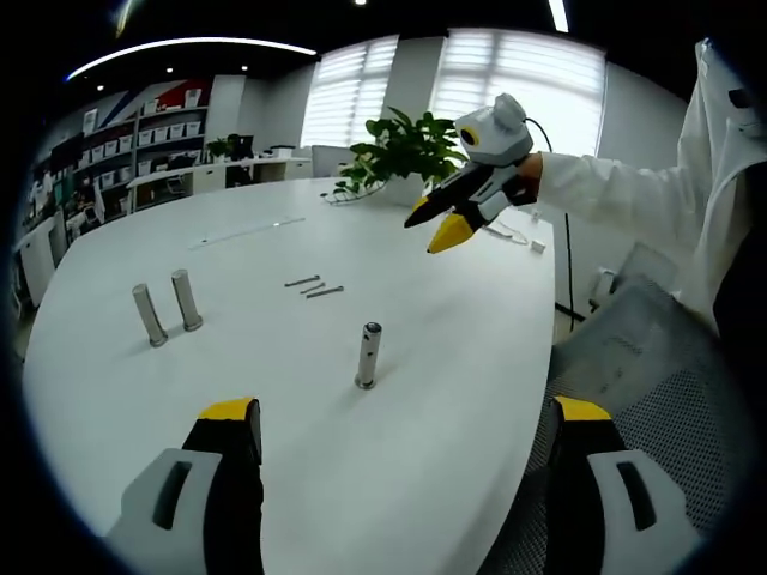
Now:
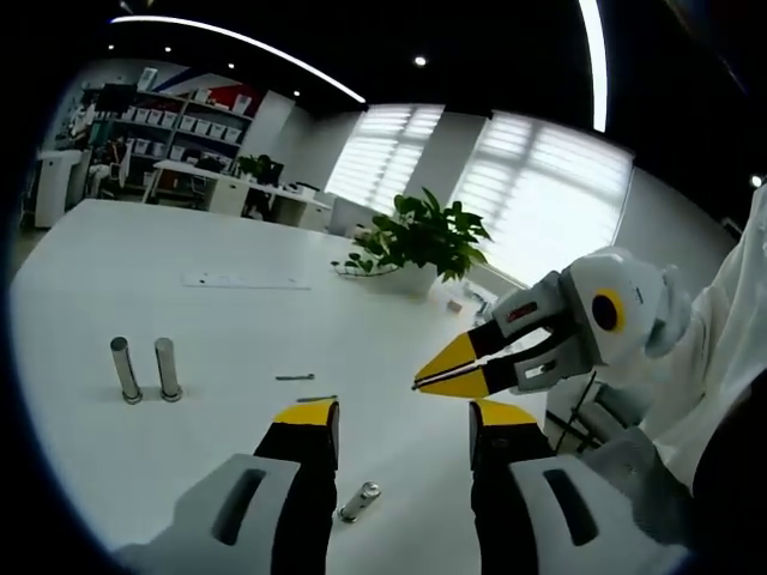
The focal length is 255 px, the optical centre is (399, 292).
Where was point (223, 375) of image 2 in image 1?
[238, 296]
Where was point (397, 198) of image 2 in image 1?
[368, 124]
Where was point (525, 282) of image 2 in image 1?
hidden
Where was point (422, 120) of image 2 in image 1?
[379, 54]
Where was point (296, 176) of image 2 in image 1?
[268, 141]
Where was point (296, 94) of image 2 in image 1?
[244, 68]
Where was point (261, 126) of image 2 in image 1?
[219, 109]
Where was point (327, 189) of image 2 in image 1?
[303, 144]
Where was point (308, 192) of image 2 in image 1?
[284, 152]
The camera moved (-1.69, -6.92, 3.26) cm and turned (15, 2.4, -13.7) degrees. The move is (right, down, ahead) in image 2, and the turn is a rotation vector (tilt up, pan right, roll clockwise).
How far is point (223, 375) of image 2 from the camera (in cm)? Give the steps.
In image 1: (238, 296)
Lens distortion: too large to triangulate
Estimated depth ~ 22.6 cm
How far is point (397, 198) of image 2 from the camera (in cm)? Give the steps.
In image 1: (368, 124)
Lens distortion: too large to triangulate
Estimated depth ~ 85.7 cm
